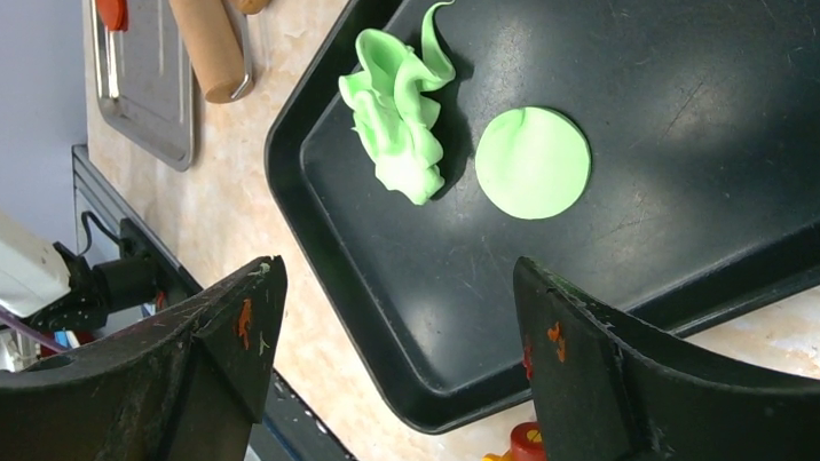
For a person standing where the camera is and facing the same way, which hand, right or left, is farther from the black tray seen at x=696, y=33? left
Which answer, left or right, is the true side of the gripper where the round lime-green dumpling wrapper seen at x=531, y=149 sits in the camera view? right
If the gripper closed right now aiming at the round lime-green dumpling wrapper seen at x=531, y=149, on which side of the round lime-green dumpling wrapper seen at x=531, y=149, from the camera's view, would the gripper close, right or left? left
